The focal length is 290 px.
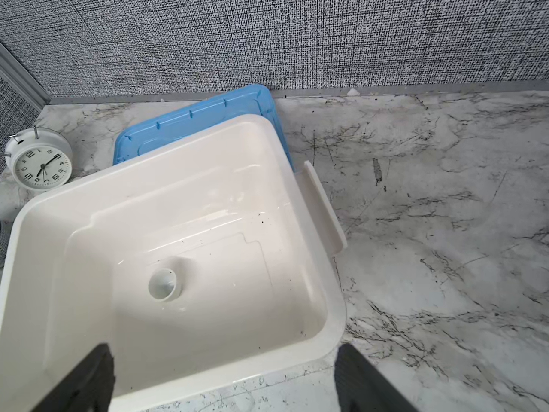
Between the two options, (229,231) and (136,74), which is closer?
(229,231)

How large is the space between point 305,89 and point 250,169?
0.929ft

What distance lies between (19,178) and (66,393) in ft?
1.96

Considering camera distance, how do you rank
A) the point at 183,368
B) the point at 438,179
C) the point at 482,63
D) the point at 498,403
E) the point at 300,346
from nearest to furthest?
the point at 300,346, the point at 498,403, the point at 183,368, the point at 438,179, the point at 482,63

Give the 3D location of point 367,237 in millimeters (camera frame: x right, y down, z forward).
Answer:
(122, 39, 427)

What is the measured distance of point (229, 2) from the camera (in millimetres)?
478

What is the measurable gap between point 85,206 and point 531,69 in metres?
0.69

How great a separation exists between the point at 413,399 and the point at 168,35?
2.149 ft

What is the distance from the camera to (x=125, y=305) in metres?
0.42

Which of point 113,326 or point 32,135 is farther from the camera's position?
point 32,135

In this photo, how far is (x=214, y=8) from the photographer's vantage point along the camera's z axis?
0.49 metres

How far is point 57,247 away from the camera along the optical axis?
13.26 inches

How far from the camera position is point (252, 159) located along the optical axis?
14.43 inches

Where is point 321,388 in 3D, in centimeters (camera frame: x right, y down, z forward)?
(5.0, 19.6, 35.4)

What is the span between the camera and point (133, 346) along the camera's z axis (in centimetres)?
39.1

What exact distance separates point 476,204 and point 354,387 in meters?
0.42

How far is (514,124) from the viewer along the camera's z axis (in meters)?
0.48

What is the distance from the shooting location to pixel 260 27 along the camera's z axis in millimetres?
508

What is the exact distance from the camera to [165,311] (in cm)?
40.9

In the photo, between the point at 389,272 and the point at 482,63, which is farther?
the point at 482,63

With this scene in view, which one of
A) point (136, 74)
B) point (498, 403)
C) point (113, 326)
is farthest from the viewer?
point (136, 74)

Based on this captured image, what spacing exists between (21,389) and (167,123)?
18.17 inches

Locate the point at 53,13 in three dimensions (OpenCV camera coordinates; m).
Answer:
(-0.461, -0.378, 0.518)
